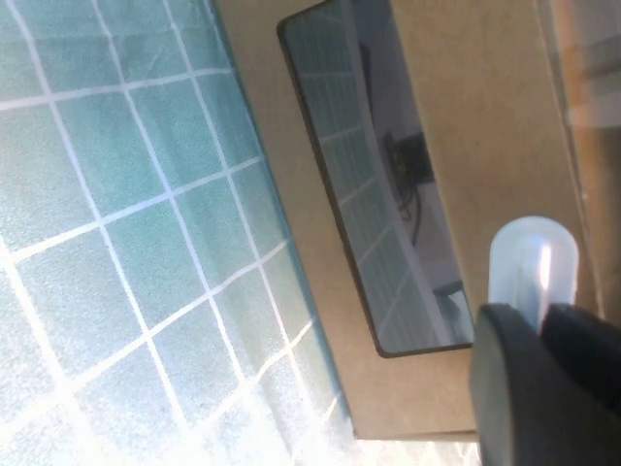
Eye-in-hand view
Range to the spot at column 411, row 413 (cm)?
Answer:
30.6 centimeters
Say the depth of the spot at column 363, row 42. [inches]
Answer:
10.4 inches
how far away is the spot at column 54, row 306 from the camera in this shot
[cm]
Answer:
19.8 centimeters
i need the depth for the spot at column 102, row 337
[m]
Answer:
0.211 meters
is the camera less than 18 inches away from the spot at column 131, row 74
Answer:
yes
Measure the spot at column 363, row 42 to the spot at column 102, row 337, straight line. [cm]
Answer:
16.7 centimeters
